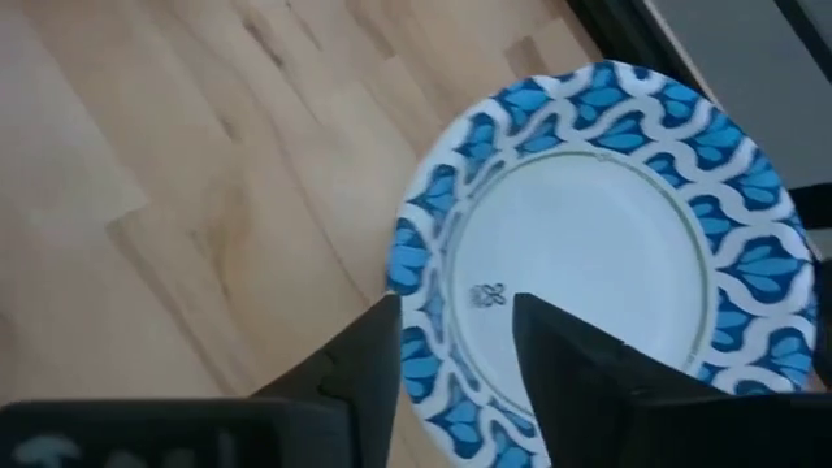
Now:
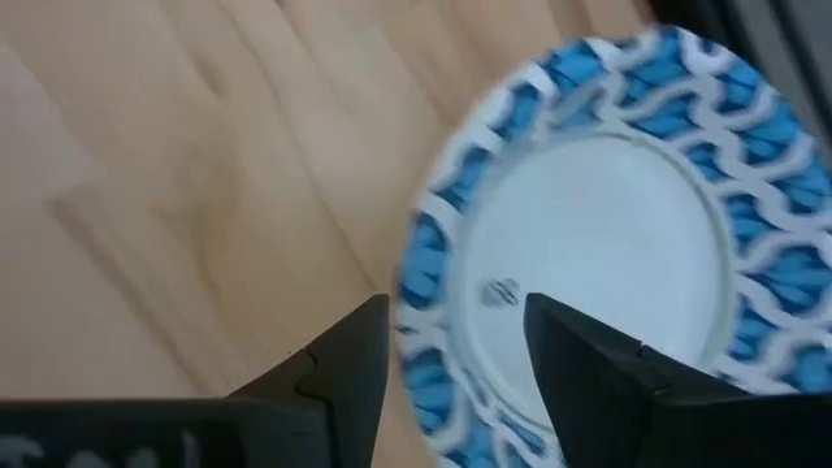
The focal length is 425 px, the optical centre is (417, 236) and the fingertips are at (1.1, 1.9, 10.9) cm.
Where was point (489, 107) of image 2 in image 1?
[451, 134]
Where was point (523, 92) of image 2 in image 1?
[479, 120]
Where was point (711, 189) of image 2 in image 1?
[677, 194]
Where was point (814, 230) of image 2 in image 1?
[773, 223]
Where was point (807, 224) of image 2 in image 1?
[766, 217]
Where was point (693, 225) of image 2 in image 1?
[665, 227]
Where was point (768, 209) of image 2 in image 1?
[729, 208]
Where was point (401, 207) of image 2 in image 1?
[388, 225]
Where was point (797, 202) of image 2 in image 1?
[753, 198]
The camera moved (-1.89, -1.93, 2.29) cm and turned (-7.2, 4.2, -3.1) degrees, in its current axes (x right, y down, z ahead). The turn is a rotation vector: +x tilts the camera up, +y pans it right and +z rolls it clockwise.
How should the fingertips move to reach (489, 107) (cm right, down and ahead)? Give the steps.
Match in image 1: (451, 134)
Lens distortion: small
Corrected for the turn = (451, 134) rotated by (7.2, -4.2, 3.1) degrees = (428, 77)
Disparity in x = 428 - 489 = -61 px
Pixels from centre = 428 - 417 = 11 px
Depth = (focal length * move right - pixels from centre * move ahead) / disparity = (425 * (-1.89) - 11 * 2.29) / (-61) = (-803.25 - 25.19) / (-61) = -828.44 / (-61) = 13.6 cm
Right of the camera = (x - centre x) * depth / focal length = (489 - 417) * 13.6 / 425 = 2.3 cm
Down from the camera = (y - centre y) * depth / focal length = (107 - 236) * 13.6 / 425 = -4.1 cm
From the fingertips = (right, down, depth) - fingertips = (2.3, -4.1, 13.6) - (1.1, 1.9, 10.9) = (1.2, -6.0, 2.7) cm
Is that point where the fingertips would close? no
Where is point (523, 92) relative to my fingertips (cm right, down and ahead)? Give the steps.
Match in image 1: (479, 120)
Lens distortion: small
Corrected for the turn = (479, 120) rotated by (7.2, -4.2, 3.1) degrees = (457, 64)
Disparity in x = 457 - 523 = -66 px
Pixels from centre = 457 - 417 = 40 px
Depth = (focal length * move right - pixels from centre * move ahead) / disparity = (425 * (-1.89) - 40 * 2.29) / (-66) = (-803.25 - 91.6) / (-66) = -894.85 / (-66) = 13.6 cm
Right of the camera = (x - centre x) * depth / focal length = (523 - 417) * 13.6 / 425 = 3.4 cm
Down from the camera = (y - centre y) * depth / focal length = (92 - 236) * 13.6 / 425 = -4.6 cm
From the fingertips = (right, down, depth) - fingertips = (3.4, -4.6, 13.6) - (1.1, 1.9, 10.9) = (2.3, -6.5, 2.7) cm
Is that point where the fingertips would close? no
